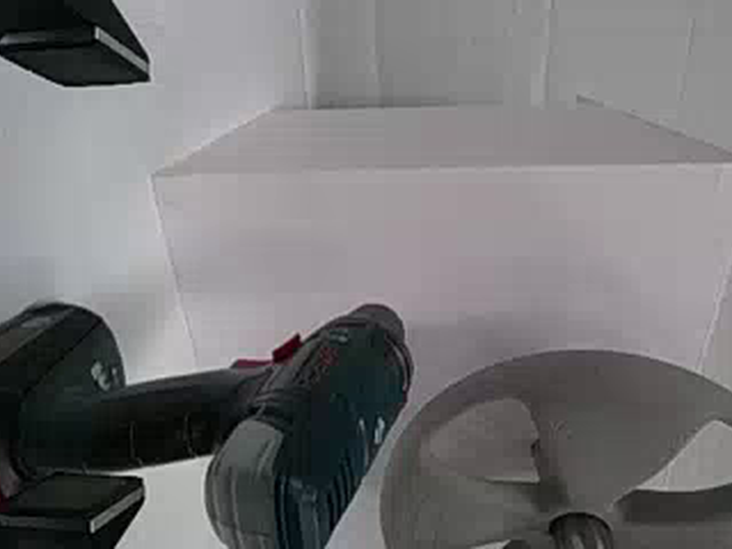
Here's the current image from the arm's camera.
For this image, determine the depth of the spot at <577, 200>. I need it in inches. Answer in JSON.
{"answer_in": 12.7}
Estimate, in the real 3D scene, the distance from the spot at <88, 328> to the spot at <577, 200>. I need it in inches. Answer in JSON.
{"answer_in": 11.7}
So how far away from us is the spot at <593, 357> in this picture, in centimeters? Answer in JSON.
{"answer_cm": 29.3}
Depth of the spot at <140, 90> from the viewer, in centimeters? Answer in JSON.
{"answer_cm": 33.8}
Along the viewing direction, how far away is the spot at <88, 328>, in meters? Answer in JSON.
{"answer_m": 0.248}
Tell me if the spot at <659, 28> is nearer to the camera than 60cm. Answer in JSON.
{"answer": false}
